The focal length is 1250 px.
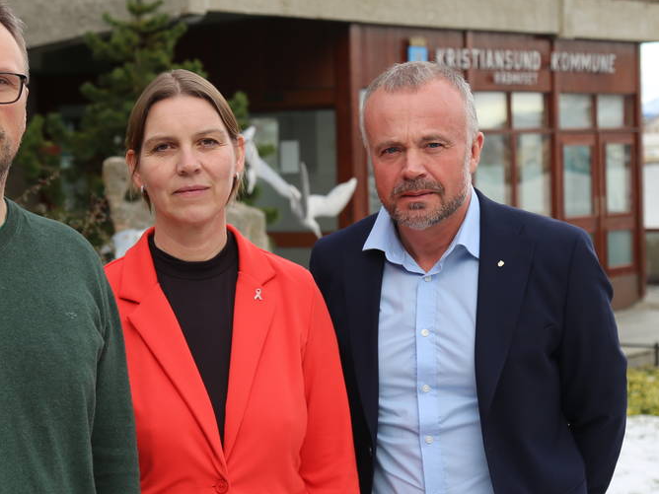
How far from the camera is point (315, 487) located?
3.02 meters

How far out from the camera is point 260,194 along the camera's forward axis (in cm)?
1552

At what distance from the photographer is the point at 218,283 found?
118 inches

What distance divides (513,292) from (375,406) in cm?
45

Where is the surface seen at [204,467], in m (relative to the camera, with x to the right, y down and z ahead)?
(-0.28, 0.50, 2.81)

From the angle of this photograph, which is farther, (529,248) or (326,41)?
(326,41)

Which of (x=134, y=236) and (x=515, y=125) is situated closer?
(x=134, y=236)

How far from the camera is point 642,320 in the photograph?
1910 cm

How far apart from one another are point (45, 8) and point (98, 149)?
277 cm

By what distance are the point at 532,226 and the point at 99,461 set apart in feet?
4.42

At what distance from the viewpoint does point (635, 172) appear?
72.1 feet

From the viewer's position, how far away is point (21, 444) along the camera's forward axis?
7.37ft

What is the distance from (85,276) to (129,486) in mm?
437

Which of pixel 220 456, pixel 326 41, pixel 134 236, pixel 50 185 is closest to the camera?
pixel 220 456

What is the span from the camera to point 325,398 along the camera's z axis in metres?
3.01

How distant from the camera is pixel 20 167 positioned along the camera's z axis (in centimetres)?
1543

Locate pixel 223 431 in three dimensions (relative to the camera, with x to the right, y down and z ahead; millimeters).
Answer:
(-240, 418, 2833)

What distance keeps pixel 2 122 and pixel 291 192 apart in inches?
522

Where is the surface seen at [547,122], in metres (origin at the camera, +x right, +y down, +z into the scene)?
(3.46, -1.98, 20.15)

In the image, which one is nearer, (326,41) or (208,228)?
(208,228)

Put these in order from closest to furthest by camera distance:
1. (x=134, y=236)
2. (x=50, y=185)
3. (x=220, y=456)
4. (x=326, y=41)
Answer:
(x=220, y=456)
(x=134, y=236)
(x=50, y=185)
(x=326, y=41)

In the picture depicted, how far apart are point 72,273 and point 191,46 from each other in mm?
15862

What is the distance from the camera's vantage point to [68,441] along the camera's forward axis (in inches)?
92.2
